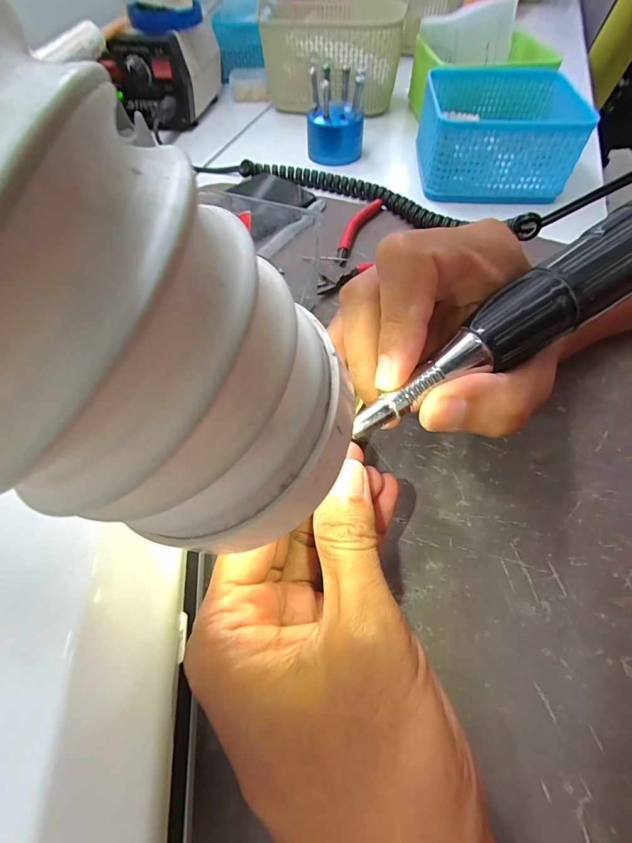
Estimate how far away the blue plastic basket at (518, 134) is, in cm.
36.1
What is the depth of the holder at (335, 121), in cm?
38.6
